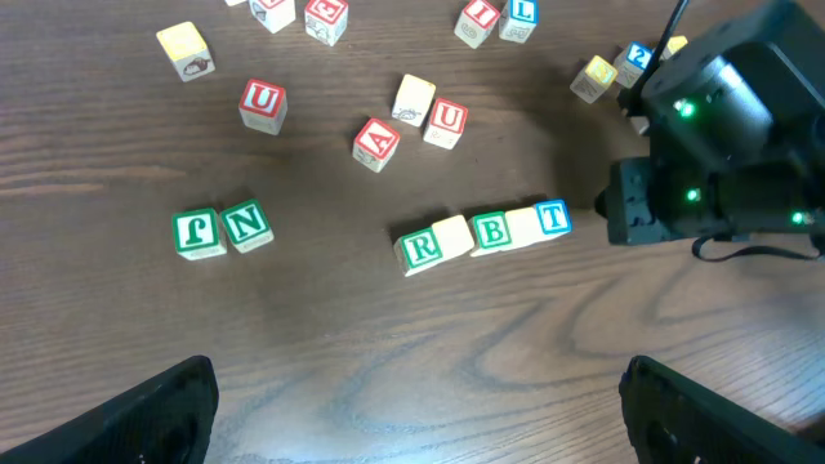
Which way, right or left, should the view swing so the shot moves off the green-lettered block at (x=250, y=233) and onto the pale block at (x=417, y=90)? right
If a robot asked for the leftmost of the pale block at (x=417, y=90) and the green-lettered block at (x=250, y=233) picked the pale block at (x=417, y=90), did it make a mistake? yes
